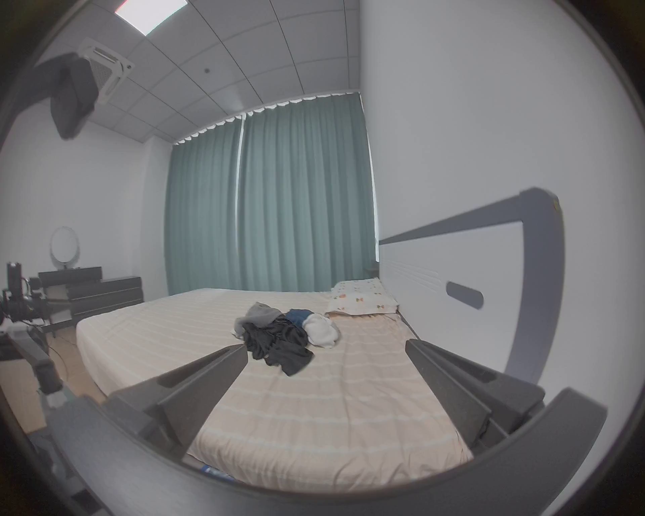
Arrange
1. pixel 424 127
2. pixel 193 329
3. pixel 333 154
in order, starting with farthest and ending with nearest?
1. pixel 333 154
2. pixel 193 329
3. pixel 424 127

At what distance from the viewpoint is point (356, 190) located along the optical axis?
6.195ft

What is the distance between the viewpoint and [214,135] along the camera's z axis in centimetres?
213.1

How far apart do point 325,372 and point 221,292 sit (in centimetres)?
156.4

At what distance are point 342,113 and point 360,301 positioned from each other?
89.61 inches

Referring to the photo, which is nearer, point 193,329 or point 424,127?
point 424,127

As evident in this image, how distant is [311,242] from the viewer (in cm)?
198.5

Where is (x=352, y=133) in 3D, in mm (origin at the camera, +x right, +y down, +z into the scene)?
(372, -1530, 1837)

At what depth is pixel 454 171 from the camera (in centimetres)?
34.1

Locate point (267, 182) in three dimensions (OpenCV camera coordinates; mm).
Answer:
(-685, -952, 2025)

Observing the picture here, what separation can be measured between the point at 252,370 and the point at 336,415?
0.322m

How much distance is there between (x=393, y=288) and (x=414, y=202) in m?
0.542

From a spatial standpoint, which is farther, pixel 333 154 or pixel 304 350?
pixel 333 154

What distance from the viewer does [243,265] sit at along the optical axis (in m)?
2.138

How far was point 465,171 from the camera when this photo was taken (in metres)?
0.295

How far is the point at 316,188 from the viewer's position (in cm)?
194.2

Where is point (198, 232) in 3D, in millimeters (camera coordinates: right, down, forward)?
(-1836, -379, 2233)

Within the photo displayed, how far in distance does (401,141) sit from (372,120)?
99.3 centimetres

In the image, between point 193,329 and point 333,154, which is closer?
point 193,329

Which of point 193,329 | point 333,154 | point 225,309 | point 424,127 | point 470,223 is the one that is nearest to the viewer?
point 470,223

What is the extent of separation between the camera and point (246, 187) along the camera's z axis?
207.1cm

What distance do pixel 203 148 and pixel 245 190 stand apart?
1.268 metres

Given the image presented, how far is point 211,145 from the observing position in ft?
7.026
